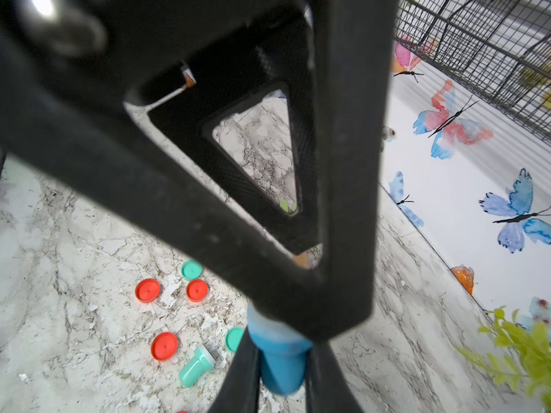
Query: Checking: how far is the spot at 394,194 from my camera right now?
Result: ~0.596 metres
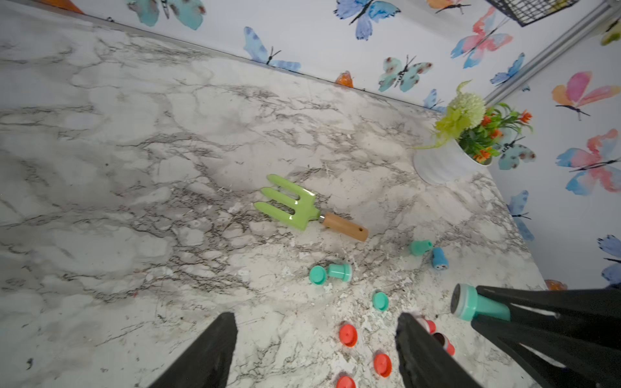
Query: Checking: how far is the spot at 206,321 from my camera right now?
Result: ~0.259 metres
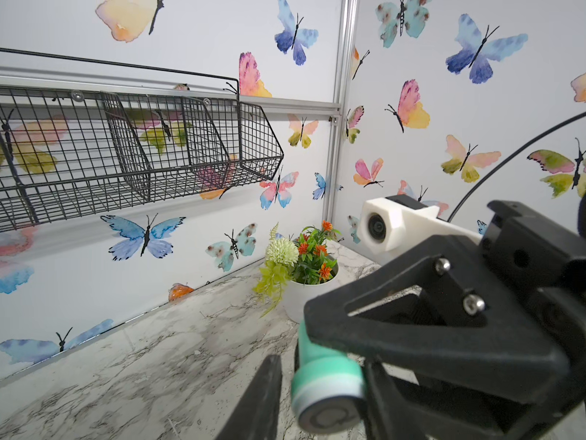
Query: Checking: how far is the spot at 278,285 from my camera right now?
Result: ~0.434 metres
